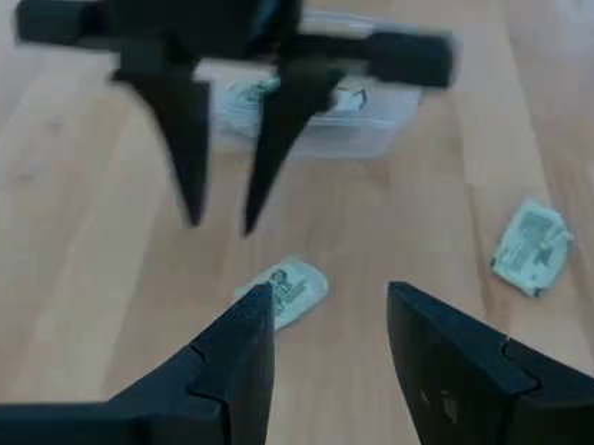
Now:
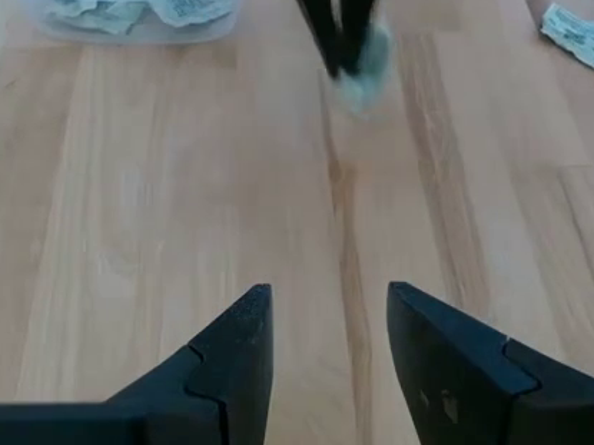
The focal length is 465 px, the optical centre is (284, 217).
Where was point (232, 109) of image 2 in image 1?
[386, 226]
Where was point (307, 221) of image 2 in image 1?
hidden
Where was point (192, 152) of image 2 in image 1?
[347, 265]
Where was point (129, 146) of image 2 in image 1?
[288, 252]
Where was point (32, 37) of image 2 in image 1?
hidden
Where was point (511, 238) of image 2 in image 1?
out of view
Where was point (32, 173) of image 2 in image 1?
[199, 268]
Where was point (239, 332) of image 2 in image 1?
on the gripper
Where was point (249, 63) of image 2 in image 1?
[402, 182]
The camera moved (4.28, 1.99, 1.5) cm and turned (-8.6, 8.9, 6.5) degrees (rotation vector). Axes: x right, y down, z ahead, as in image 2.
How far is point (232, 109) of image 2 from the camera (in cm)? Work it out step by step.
Same point in image 1: (386, 226)
Lens distortion: small
Corrected for the turn = (386, 226) rotated by (8.6, -8.9, -6.5) degrees = (309, 149)
Parallax in x = 309 - 232 = 77 px
Pixels from centre = 309 - 284 = 25 px
Depth = (focal length * move right - pixels from centre * move ahead) / parallax = (465 * 4.28 - 25 * 1.5) / 77 = (1990.2 - 37.5) / 77 = 1952.7 / 77 = 25.4 cm
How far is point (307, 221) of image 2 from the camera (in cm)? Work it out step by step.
Same point in image 1: hidden, so can't triangulate
Depth by eye ≈ 22.2 cm
